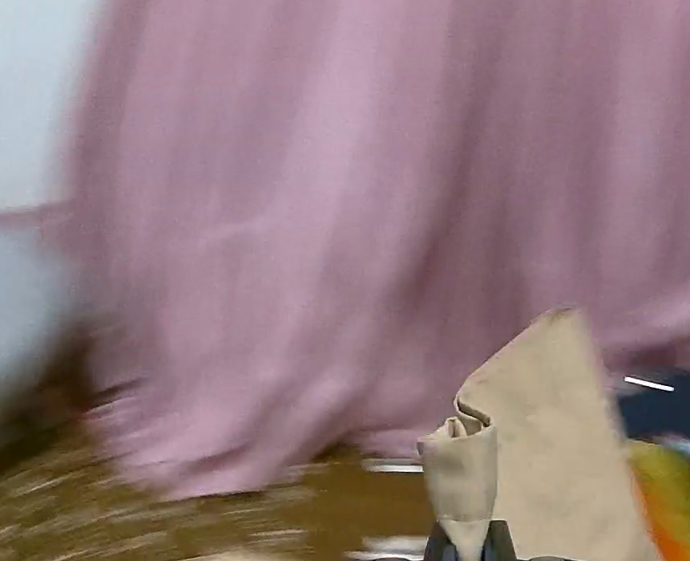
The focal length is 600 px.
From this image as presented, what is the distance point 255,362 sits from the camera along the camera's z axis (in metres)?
0.88

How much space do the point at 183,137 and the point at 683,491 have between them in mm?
979

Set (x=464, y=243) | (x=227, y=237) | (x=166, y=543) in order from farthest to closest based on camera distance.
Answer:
(x=464, y=243) → (x=227, y=237) → (x=166, y=543)

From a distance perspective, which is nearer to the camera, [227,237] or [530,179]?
[227,237]

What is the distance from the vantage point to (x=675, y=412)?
93.0 centimetres

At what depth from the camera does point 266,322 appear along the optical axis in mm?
890

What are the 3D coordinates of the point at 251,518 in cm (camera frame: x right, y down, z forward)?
(-12.4, 28.5, 69.8)

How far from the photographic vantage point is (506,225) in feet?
3.48

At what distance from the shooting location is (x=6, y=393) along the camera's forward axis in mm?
826

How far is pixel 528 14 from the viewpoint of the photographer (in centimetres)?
100.6

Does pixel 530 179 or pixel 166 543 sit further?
pixel 530 179

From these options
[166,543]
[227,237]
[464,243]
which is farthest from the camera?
[464,243]

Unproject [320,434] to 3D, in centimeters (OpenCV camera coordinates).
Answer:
(-4.3, 24.3, 94.2)

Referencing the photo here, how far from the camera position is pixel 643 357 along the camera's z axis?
108.4cm

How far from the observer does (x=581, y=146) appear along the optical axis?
1.06 metres

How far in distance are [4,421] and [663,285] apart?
49.48 inches

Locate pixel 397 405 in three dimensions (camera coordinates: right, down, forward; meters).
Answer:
(0.093, 0.222, 1.051)

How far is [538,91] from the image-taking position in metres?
1.04

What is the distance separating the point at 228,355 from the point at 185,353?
11.1cm

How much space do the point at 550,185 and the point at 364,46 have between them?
0.43 metres

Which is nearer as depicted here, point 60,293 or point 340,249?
point 340,249

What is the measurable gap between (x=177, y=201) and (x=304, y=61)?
1.061 ft

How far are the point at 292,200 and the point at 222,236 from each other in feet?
0.39
